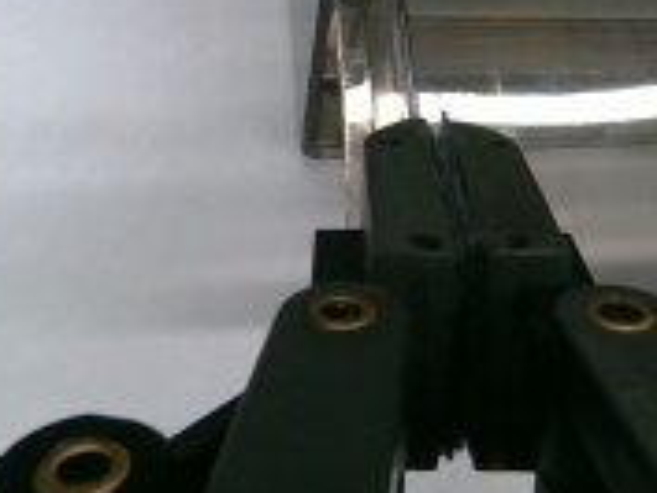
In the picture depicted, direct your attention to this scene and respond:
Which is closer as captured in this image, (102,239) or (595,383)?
(595,383)

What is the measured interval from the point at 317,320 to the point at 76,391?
0.423 ft

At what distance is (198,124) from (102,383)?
0.070 metres

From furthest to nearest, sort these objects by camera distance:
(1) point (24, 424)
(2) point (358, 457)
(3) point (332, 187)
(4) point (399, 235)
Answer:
(3) point (332, 187), (1) point (24, 424), (4) point (399, 235), (2) point (358, 457)

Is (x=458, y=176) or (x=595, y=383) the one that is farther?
(x=458, y=176)

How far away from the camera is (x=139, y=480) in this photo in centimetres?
6.2

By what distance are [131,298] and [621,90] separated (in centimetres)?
14.3

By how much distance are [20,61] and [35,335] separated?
0.076 metres

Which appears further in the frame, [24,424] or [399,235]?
[24,424]

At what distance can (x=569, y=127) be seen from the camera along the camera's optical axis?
21.7cm

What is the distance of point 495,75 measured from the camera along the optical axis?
21.8 cm

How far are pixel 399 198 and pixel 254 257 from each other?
0.113 meters

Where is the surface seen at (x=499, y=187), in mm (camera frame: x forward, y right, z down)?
(93, 20, -7)

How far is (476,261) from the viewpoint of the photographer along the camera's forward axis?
8.3 cm

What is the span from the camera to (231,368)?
0.632ft

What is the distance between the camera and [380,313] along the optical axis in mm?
75

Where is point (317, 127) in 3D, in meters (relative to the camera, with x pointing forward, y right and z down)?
(0.203, -0.003, -0.030)

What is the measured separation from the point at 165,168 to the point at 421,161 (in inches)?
4.78

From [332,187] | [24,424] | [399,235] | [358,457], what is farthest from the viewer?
[332,187]

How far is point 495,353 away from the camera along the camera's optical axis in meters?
0.083

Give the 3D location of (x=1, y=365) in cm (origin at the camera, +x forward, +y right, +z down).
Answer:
(18.9, -7.3, 2.6)

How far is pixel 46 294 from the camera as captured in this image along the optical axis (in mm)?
195

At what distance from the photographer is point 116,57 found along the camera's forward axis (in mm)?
221
